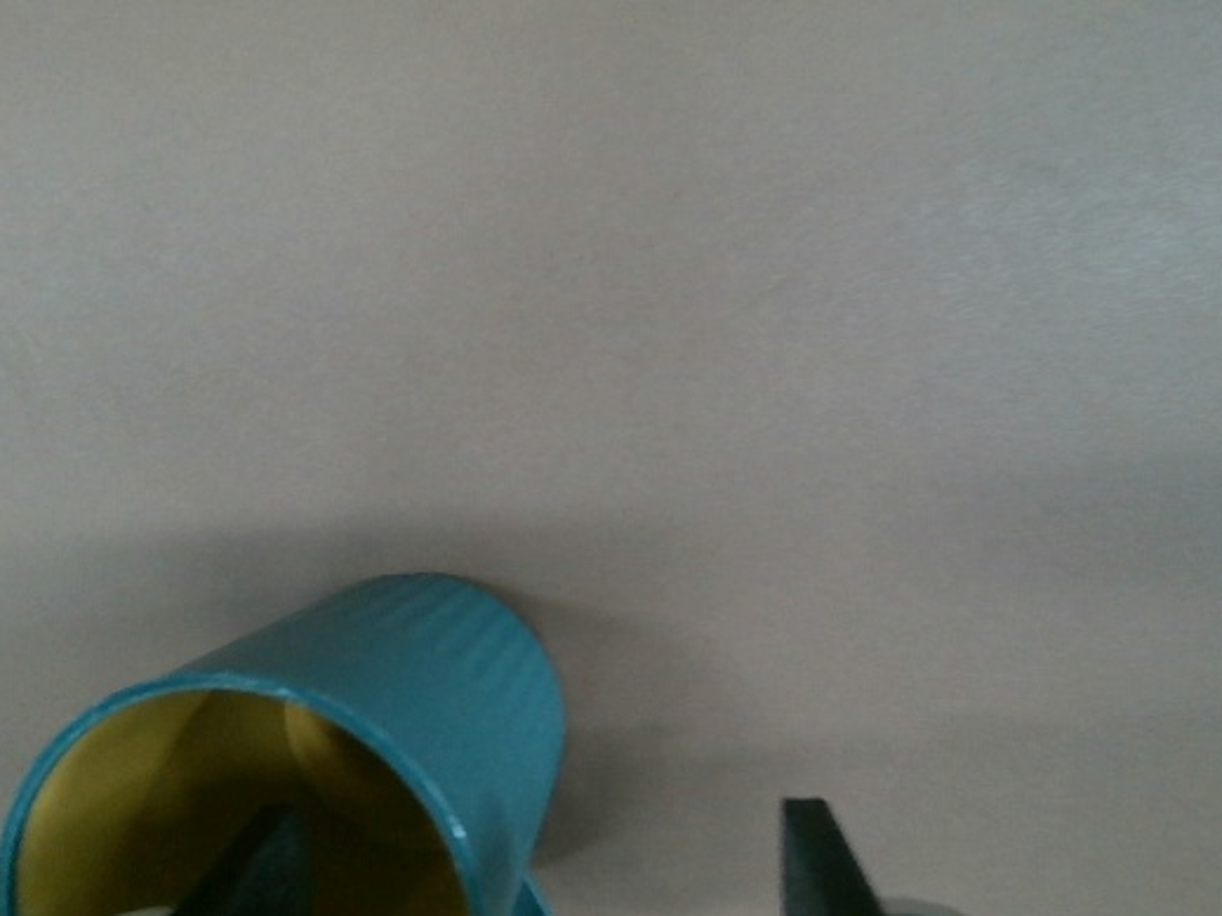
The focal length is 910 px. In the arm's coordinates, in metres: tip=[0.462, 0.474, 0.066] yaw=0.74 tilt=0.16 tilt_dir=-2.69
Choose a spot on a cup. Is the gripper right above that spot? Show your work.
Cup: at (392, 712)
Where the gripper would land: (543, 825)
Gap right in the image ≈ -0.019 m
Gap up in the image ≈ 0.027 m
Image right, in the arm's axes = (cos(yaw), sin(yaw)) = (cos(0.74), sin(0.74)) = (0.738, 0.674)
Image up, in the arm's axes = (-sin(yaw), cos(yaw)) = (-0.674, 0.738)
Move = gap right × image right + gap up × image up = -0.019 × (0.738, 0.674) + 0.027 × (-0.674, 0.738) = (-0.032, 0.007) m
Target = tip + move = (0.462, 0.474) + (-0.032, 0.007) = (0.430, 0.481) m
Distance to move = √((-0.032)² + 0.007²) = 0.033 m
Lined up (within 0.02 m)? 0.033 ≥ 0.02, so no
